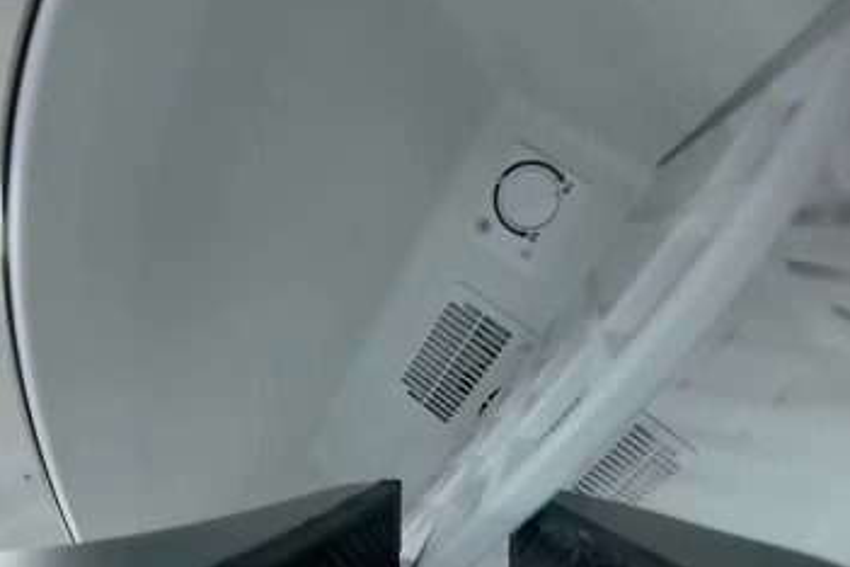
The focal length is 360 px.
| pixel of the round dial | <526, 199> |
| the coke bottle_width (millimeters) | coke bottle not found |
